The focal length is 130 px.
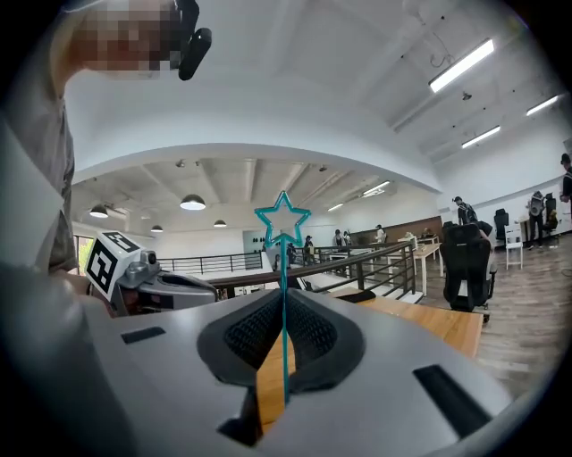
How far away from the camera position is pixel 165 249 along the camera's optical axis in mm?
5310

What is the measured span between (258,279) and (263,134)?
1.346 meters

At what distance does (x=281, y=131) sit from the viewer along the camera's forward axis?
125.3 centimetres

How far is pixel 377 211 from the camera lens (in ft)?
17.661

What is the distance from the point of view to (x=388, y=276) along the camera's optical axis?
2229 millimetres

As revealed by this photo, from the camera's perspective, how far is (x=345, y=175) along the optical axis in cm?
432.1

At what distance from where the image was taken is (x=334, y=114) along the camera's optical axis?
160.5 centimetres

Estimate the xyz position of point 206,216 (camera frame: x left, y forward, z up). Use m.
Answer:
(3.844, 5.950, 0.428)

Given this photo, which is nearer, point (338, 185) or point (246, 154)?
point (246, 154)

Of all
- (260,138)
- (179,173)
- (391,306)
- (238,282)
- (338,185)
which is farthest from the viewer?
(338,185)

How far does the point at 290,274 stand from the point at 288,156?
120.5 cm

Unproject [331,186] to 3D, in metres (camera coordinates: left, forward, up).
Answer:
(-1.752, 5.084, 1.554)

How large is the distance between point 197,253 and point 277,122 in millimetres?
6678

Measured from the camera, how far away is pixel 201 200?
7.994ft

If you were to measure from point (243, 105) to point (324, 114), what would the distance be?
3.581ft

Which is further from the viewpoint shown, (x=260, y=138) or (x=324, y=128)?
(x=324, y=128)

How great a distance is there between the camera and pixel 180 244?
5.587 m

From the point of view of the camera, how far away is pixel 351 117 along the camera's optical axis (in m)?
1.736

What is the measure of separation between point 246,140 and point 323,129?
38.37 inches

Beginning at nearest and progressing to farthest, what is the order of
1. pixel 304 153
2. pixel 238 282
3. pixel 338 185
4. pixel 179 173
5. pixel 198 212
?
1. pixel 238 282
2. pixel 304 153
3. pixel 179 173
4. pixel 338 185
5. pixel 198 212

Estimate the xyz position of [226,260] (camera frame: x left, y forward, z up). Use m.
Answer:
(2.944, 6.181, -1.710)

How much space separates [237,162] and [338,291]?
4052 mm

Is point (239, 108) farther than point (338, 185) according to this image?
No
